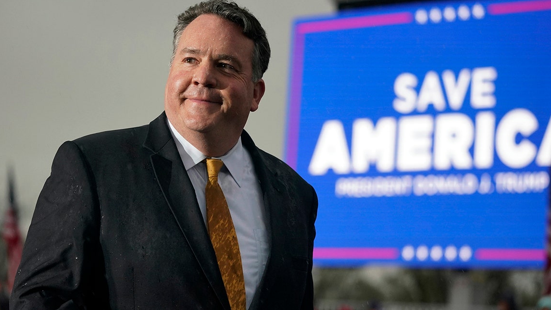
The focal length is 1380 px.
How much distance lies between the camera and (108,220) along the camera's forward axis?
8.16ft

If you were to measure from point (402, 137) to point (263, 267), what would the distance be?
9.69m

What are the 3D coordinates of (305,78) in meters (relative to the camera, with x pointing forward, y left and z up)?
(13.45, -0.29, 0.75)

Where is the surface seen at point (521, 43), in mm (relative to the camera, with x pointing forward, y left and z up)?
(11833, -2112, 952)

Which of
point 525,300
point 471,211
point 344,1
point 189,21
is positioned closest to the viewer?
point 189,21

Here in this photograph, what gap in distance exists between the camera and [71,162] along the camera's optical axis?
2535 millimetres

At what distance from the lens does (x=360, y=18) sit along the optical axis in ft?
43.7

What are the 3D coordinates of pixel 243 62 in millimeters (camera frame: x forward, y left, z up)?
(2897, 67, 194)

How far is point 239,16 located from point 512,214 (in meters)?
8.69

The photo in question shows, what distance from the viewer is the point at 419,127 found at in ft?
39.9

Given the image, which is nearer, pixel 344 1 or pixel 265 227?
pixel 265 227

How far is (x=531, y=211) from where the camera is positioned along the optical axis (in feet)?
36.8

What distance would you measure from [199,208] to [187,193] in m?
0.04

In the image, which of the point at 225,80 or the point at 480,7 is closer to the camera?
the point at 225,80

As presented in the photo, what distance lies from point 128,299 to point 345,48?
10851mm

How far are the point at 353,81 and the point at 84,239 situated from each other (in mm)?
10704

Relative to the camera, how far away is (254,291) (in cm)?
266

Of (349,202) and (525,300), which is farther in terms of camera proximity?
(525,300)

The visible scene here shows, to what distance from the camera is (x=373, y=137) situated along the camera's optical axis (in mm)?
12638

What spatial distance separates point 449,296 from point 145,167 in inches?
1024

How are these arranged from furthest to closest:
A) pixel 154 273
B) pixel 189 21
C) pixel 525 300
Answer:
pixel 525 300
pixel 189 21
pixel 154 273

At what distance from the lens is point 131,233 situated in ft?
8.18

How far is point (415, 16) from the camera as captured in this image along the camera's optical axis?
12.8 metres
